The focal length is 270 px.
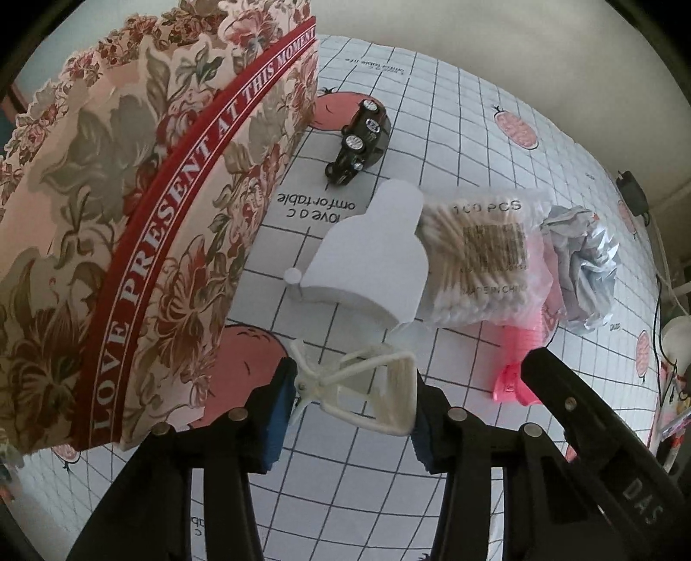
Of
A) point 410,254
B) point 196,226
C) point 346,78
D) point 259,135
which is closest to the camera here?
point 196,226

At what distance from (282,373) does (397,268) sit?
7.6 centimetres

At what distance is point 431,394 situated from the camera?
85mm

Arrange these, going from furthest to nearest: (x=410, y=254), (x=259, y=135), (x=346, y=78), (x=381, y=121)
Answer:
(x=346, y=78), (x=381, y=121), (x=410, y=254), (x=259, y=135)

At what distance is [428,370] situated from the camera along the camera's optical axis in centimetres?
14.4

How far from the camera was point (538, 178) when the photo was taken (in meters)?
0.20

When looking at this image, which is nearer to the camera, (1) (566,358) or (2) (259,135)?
(2) (259,135)

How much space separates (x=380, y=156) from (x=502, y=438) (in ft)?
0.56

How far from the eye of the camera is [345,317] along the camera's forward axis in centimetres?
14.8

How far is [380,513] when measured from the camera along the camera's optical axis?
4.72 inches

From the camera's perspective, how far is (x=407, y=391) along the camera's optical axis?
86mm

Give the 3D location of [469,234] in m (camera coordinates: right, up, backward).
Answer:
(0.067, 0.032, -0.128)

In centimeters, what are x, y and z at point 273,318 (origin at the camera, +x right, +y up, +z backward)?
(-4.0, -1.3, -14.4)

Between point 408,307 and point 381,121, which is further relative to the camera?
point 381,121

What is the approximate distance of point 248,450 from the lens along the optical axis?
63 mm

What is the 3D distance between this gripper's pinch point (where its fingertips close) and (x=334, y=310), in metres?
0.03

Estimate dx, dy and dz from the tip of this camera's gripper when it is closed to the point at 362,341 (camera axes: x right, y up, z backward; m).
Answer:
(0.010, 0.009, -0.015)

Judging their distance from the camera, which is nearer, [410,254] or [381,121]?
[410,254]

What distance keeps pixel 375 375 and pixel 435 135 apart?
0.20 metres

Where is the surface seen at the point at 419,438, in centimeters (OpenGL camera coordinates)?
(2.4, -4.7, -7.5)

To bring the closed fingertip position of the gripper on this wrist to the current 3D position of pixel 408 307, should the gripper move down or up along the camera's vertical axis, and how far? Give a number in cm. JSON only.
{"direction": "up", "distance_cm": 2.9}

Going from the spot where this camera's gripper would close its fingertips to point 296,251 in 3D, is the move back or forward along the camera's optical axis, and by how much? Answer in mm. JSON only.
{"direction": "forward", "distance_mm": 24}

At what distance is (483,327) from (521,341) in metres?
0.03

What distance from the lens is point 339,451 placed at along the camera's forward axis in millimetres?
129

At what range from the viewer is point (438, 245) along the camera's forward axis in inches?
5.45

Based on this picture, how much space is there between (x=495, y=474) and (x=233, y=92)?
10.03 inches
